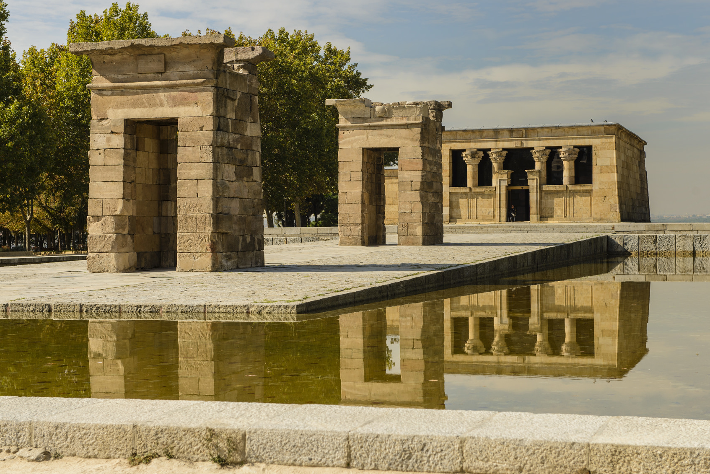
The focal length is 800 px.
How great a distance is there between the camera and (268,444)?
3757mm

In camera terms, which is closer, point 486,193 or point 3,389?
point 3,389

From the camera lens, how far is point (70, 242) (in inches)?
1939

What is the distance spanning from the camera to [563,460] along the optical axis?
11.3ft

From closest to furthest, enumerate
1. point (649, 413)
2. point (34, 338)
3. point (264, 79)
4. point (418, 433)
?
point (418, 433) < point (649, 413) < point (34, 338) < point (264, 79)

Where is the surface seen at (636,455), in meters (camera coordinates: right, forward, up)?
(1.19, 3.38, -0.93)

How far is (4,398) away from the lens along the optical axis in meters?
4.48

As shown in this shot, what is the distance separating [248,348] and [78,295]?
13.6 feet

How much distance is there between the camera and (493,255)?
56.9 ft

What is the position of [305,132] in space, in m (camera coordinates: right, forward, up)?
(-2.48, 39.92, 5.22)

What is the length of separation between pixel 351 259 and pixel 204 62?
536 cm

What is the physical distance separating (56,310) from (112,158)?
250 inches

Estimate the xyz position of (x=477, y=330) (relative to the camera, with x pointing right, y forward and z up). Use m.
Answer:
(1.27, 8.32, -0.97)

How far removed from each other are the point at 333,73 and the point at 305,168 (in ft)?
30.0

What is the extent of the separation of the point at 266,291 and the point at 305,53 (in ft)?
121

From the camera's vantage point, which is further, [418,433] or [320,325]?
[320,325]

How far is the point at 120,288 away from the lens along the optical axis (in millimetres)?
11249

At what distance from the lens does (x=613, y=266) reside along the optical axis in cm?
2107

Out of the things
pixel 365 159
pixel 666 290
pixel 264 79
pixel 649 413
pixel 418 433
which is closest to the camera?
pixel 418 433

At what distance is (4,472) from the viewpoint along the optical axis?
3774 mm

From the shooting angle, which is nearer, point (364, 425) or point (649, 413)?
point (364, 425)

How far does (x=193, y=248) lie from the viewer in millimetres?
14467

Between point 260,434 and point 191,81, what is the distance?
1154 cm
